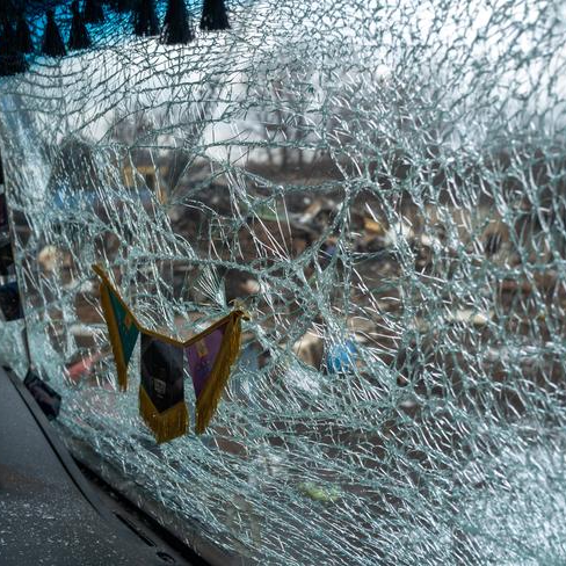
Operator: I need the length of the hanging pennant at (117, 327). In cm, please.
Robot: I'd put the hanging pennant at (117, 327) at 14.2 centimetres.
